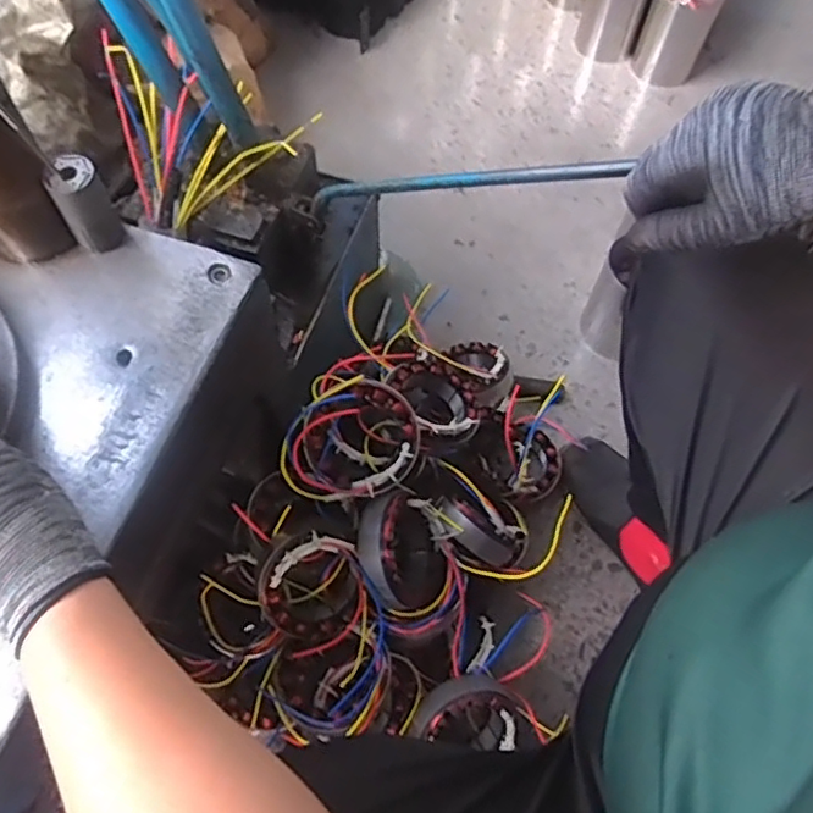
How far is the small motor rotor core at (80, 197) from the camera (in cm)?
55.3
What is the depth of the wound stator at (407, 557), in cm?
71.4
